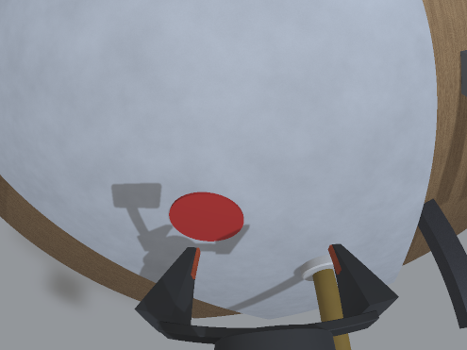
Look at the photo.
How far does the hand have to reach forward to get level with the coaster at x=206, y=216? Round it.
about 4 in
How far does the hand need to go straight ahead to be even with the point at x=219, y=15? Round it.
about 2 in
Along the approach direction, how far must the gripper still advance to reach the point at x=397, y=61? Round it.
about 3 in
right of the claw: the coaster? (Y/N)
N
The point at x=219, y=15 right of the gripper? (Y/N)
N
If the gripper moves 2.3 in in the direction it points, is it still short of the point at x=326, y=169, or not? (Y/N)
Y
